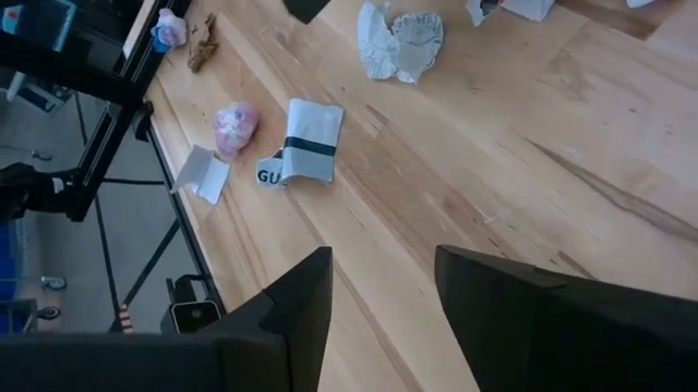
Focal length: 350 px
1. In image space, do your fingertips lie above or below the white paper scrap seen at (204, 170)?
below
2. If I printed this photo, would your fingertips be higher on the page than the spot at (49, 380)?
yes
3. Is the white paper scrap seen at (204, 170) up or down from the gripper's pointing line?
down
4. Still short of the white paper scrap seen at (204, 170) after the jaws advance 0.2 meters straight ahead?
yes
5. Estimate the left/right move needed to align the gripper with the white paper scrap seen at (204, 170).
left: 17.7 centimeters
